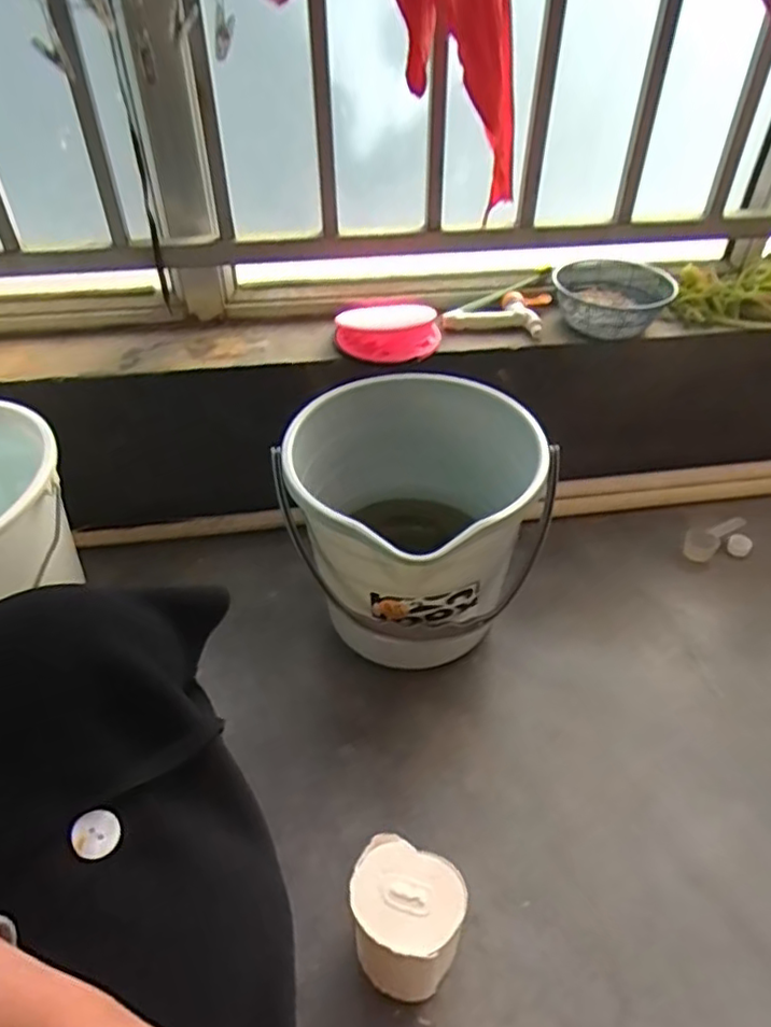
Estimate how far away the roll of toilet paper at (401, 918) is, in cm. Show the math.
Edge pixels: (407, 841), (408, 1004)
Actual span: about 14.3 cm
Span in the image = sqrt((408 - 407)^2 + (1004 - 841)^2) = 163 px
Focal length: about 680 px
Depth = focal length * actual span / span in the image = 680 * 14.3 / 163 = 59.7 cm
